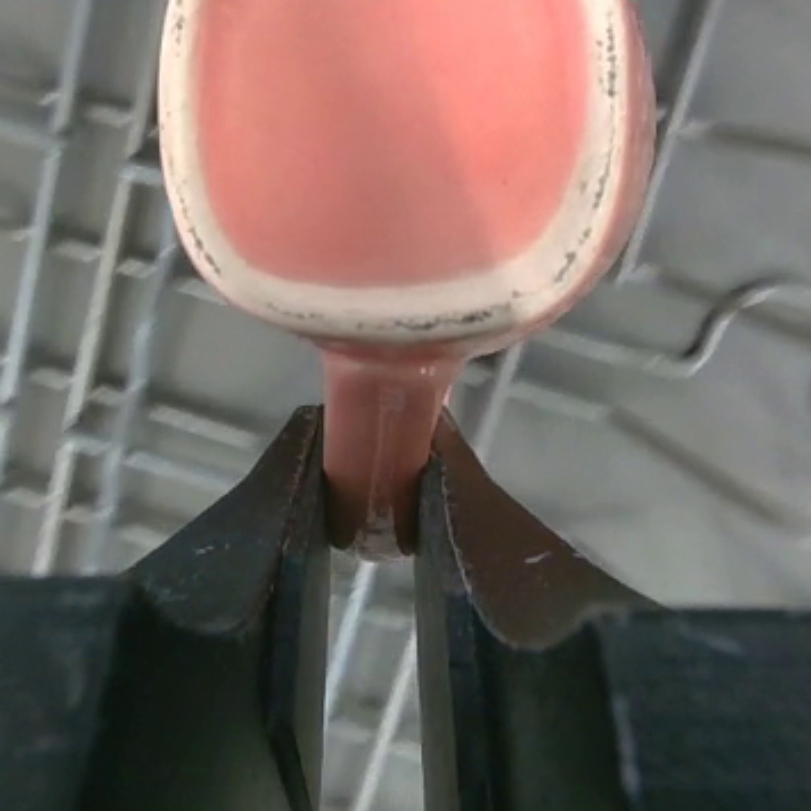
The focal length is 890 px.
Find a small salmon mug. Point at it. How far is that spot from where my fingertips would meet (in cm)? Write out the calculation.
Where the fingertips would meet: pixel (372, 428), depth ≈ 14.9 cm
Small salmon mug: pixel (408, 94), depth ≈ 7.7 cm
Forward = object depth - fingertip depth = 7.7 - 14.9 = -7.2 cm
Right of the fingertips ≈ 0.3 cm
Down from the fingertips ≈ -3.8 cm
Total distance = √(forward² + right² + down²) = √((-7.2)² + 0.3² + (-3.8)²) = 8.1 cm
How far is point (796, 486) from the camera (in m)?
0.18
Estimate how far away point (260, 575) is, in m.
0.08
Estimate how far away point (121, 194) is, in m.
0.18
